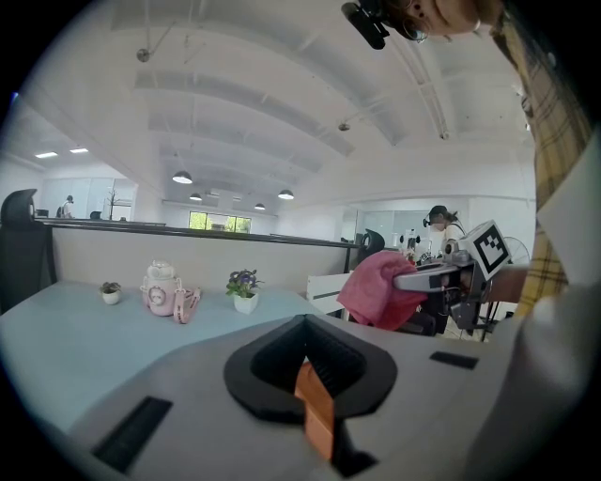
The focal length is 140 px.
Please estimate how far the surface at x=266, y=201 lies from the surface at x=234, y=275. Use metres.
approximately 5.662m

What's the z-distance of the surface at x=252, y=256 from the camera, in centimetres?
approximately 65.8cm

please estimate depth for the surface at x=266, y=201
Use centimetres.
approximately 565.0cm

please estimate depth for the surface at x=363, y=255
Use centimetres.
approximately 100.1cm

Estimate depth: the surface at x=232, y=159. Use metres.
approximately 3.861m

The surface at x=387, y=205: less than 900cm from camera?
yes

